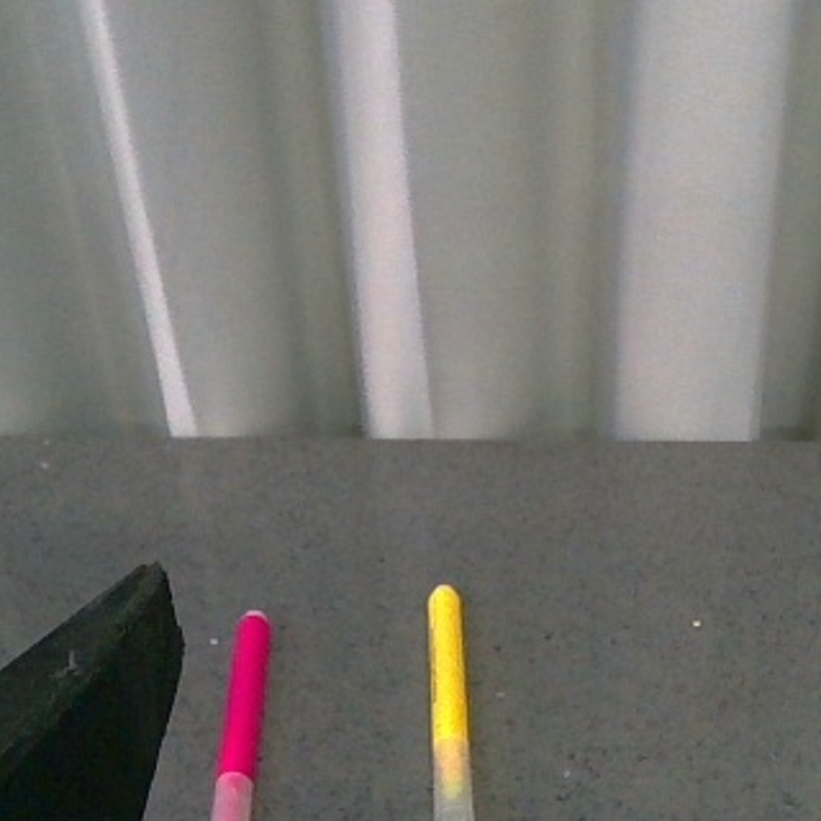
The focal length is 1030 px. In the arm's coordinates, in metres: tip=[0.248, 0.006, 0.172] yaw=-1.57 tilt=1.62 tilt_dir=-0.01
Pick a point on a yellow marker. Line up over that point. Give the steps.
Yellow marker: pixel (452, 745)
Going straight down, the gripper lands: below the picture
Error right in the picture ≈ -0.033 m
Error up in the picture ≈ 0.233 m
Picture right, in the arm's axes = (cos(yaw), sin(yaw)) = (cos(-1.57), sin(-1.57)) = (0.001, -1.000)
Picture up, in the arm's axes = (-sin(yaw), cos(yaw)) = (1.000, 0.001)
Move = error right × picture right + error up × picture up = -0.033 × (0.001, -1.000) + 0.233 × (1.000, 0.001) = (0.233, 0.033) m
Goal = tip + move = (0.248, 0.006) + (0.233, 0.033) = (0.481, 0.039) m
Distance to move = √(0.233² + 0.033²) = 0.235 m
Lined up before moving (within 0.02 m)? 0.235 ≥ 0.02, so no
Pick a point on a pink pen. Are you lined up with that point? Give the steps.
Pink pen: pixel (247, 691)
Going straight down, the gripper lands: below the picture
Error right in the picture ≈ -0.125 m
Error up in the picture ≈ 0.261 m
Picture right, in the arm's axes = (cos(yaw), sin(yaw)) = (cos(-1.57), sin(-1.57)) = (0.001, -1.000)
Picture up, in the arm's axes = (-sin(yaw), cos(yaw)) = (1.000, 0.001)
Move = error right × picture right + error up × picture up = -0.125 × (0.001, -1.000) + 0.261 × (1.000, 0.001) = (0.261, 0.125) m
Goal = tip + move = (0.248, 0.006) + (0.261, 0.125) = (0.509, 0.131) m
Distance to move = √(0.261² + 0.125²) = 0.289 m
Lined up (within 0.02 m)? 0.289 ≥ 0.02, so no
